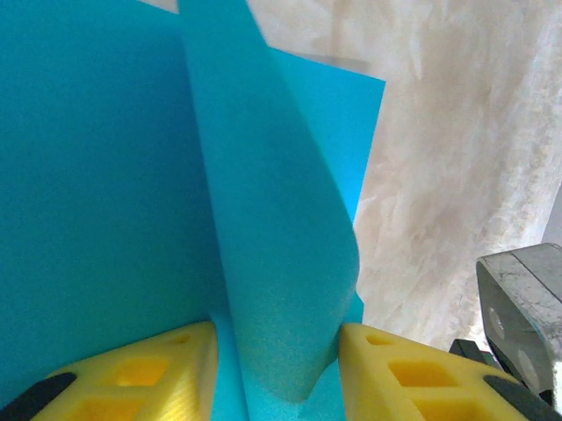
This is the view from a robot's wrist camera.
Pixel (x=366, y=109) vs pixel (x=97, y=89): how much deeper into the scene is the first?
(A) 2 inches
(B) 1 inch
Answer: (A) 2 inches
Please tell me the depth of pixel (x=179, y=367) as seen from the camera.
(A) 5 inches
(B) 3 inches
(C) 1 inch
(D) 10 inches
Answer: (B) 3 inches
Guess how far pixel (x=205, y=182) is from the lens.
(A) 3 inches
(B) 7 inches
(C) 15 inches
Answer: (A) 3 inches
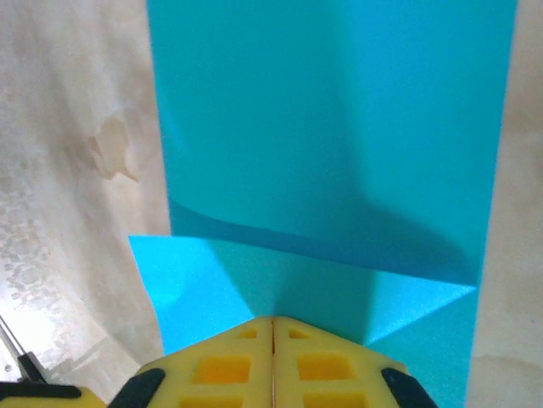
Pixel (x=58, y=301) vs pixel (x=148, y=339): how much deeper into the scene is the first?
(A) 3 inches
(B) 4 inches
(C) 6 inches
Answer: (B) 4 inches
Please tell me the depth of pixel (x=92, y=367) as seen from the camera.
(A) 6 inches
(B) 10 inches
Answer: (B) 10 inches
Guess how far pixel (x=181, y=332) is from the lens.
(A) 5 inches
(B) 3 inches
Answer: (A) 5 inches
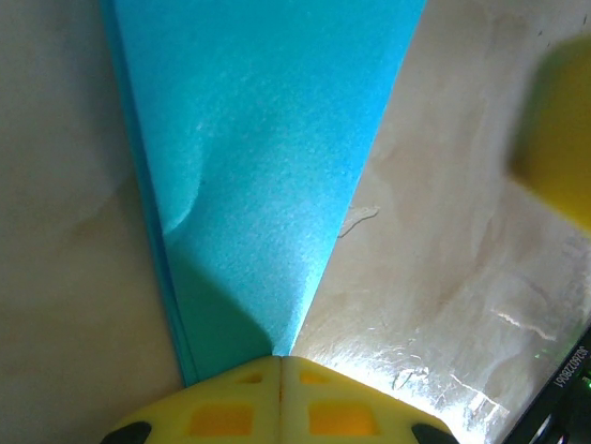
Pixel (x=457, y=144) vs pixel (x=29, y=387): how much deeper into the scene is the first?
(A) 2 inches
(B) 1 inch
Answer: (A) 2 inches
Please tell me the depth of pixel (x=309, y=121) as seen from the camera.
(A) 3 inches
(B) 5 inches
(C) 2 inches
(D) 9 inches
Answer: (A) 3 inches
Guess how far pixel (x=41, y=41) is from the lens. (in inches) A rough figure will do.
Answer: 2 inches.
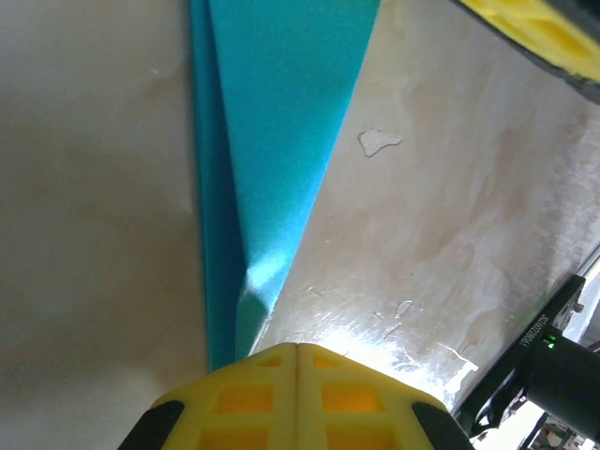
Please tell me the depth of pixel (x=479, y=436) as seen from the camera.
(A) 22 inches
(B) 45 inches
(C) 11 inches
Answer: (C) 11 inches
Guess how far pixel (x=170, y=382) is from the lens.
(A) 3 inches
(B) 6 inches
(C) 24 inches
(D) 12 inches
Answer: (A) 3 inches
